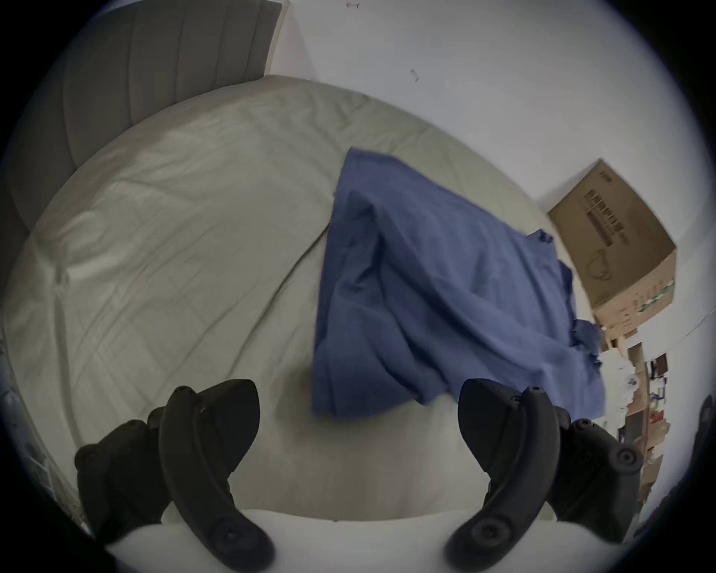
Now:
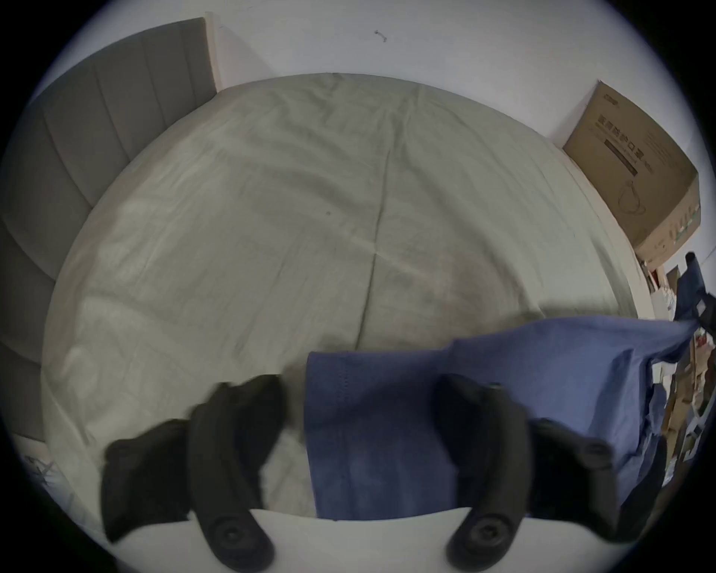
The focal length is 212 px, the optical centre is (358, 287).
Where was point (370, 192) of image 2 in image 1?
[352, 179]
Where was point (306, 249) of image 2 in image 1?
[300, 194]
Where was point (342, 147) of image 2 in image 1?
[345, 150]
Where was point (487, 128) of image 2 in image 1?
[470, 173]
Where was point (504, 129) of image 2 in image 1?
[488, 178]
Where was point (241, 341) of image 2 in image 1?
[241, 226]
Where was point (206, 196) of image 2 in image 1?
[242, 148]
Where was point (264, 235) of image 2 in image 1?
[276, 180]
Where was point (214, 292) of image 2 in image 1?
[233, 198]
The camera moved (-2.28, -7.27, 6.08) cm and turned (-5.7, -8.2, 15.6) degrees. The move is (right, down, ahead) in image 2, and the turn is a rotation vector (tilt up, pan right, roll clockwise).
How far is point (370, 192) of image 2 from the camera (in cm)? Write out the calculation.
Match in image 1: (352, 179)
Lens distortion: too large to triangulate
Estimated depth ≈ 16.2 cm
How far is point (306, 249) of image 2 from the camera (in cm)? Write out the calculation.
Match in image 1: (300, 194)
Lens distortion: too large to triangulate
Estimated depth ≈ 13.4 cm
